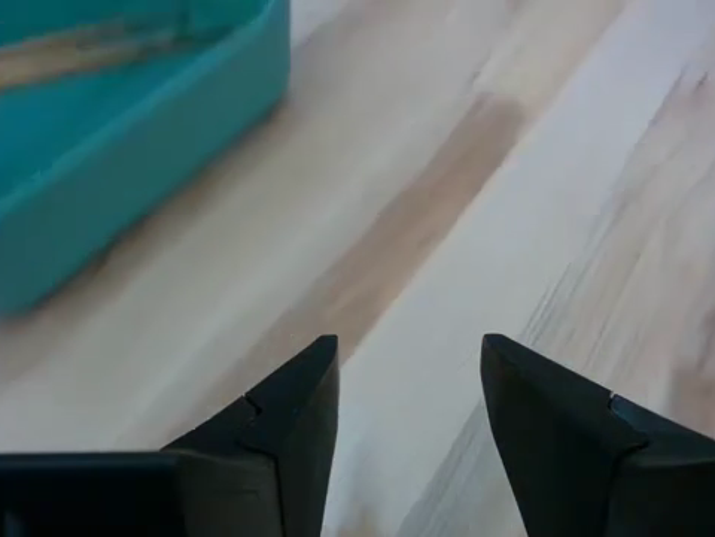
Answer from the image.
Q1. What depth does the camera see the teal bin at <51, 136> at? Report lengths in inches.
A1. 9.0 in.

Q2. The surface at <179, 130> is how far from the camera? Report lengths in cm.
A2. 18.2 cm.

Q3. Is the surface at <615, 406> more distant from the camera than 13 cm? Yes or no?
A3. No.

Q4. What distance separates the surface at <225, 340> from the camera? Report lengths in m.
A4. 0.170 m.

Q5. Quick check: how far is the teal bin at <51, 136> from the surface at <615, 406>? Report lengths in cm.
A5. 25.4 cm.

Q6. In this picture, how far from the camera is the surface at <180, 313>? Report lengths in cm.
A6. 17.7 cm.

